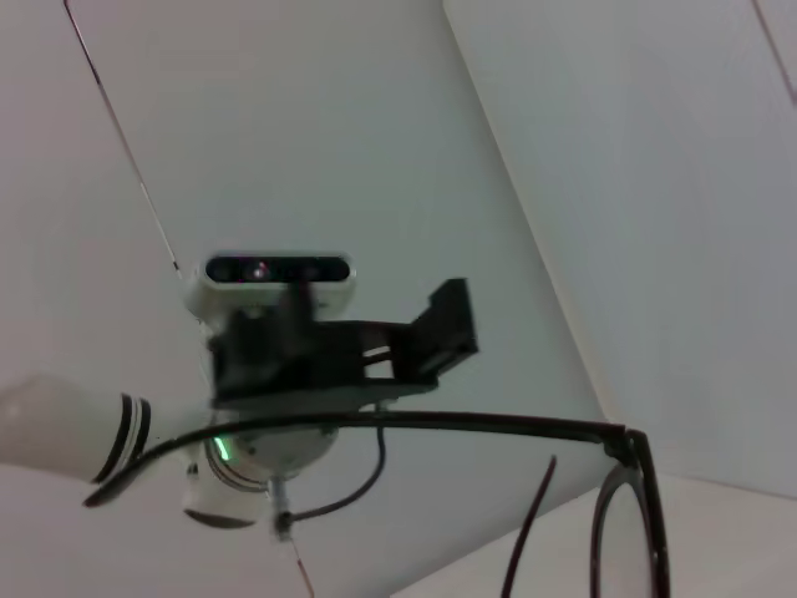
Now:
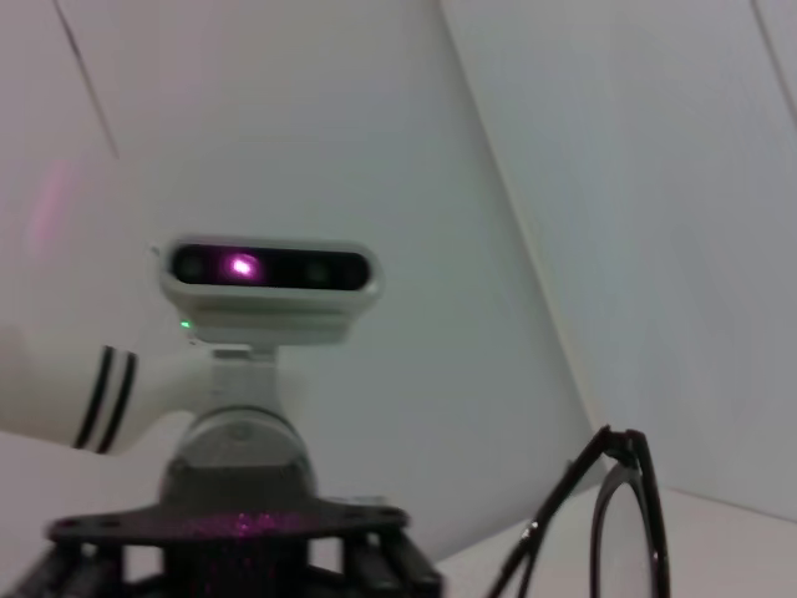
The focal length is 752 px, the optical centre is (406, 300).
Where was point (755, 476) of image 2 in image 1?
[775, 459]
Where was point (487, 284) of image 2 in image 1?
[502, 285]
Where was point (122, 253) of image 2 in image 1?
[148, 268]
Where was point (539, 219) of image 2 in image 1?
[551, 219]
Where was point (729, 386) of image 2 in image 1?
[745, 372]
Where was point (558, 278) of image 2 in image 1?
[572, 275]
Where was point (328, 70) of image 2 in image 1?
[339, 83]
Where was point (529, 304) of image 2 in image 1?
[545, 303]
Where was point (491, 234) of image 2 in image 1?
[504, 236]
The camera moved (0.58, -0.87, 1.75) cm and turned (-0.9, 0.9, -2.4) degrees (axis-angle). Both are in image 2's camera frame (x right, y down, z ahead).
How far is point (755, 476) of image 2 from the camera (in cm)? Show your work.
Match in image 1: (775, 459)
Lens distortion: small
Without the rotation = (775, 459) rotated by (0.9, -0.9, 2.4) degrees = (753, 460)
Shift in y = 460 - 476 = -16 px
Pixels from centre = 460 - 300 = 160 px
Depth = (focal length * move down - pixels from centre * move ahead) / shift = (752 * (-0.87) - 160 * 1.75) / (-16) = (-654.24 - 280) / (-16) = -934.24 / (-16) = 58.4 cm
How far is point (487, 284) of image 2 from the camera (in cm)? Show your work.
Match in image 1: (502, 285)
Lens distortion: small
Without the rotation = (502, 285) rotated by (0.9, -0.9, 2.4) degrees = (491, 277)
Shift in y = 277 - 284 = -7 px, too small to triangulate
Estimated depth: about 81.2 cm
